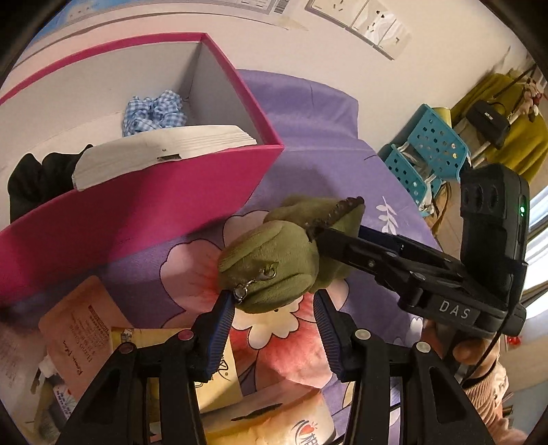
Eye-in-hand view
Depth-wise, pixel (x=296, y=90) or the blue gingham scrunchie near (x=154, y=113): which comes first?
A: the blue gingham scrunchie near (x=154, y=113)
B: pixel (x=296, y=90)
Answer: A: the blue gingham scrunchie near (x=154, y=113)
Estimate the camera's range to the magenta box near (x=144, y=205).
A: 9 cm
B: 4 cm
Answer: A: 9 cm
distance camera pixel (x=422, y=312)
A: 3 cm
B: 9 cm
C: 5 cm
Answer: B: 9 cm
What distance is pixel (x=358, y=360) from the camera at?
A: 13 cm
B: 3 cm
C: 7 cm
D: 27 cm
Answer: C: 7 cm
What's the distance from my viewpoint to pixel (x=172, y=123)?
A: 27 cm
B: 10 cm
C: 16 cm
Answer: C: 16 cm
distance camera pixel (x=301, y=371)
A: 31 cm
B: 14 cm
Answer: B: 14 cm
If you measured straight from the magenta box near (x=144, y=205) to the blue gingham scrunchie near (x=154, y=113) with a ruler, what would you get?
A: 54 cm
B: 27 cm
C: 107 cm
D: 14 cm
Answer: D: 14 cm
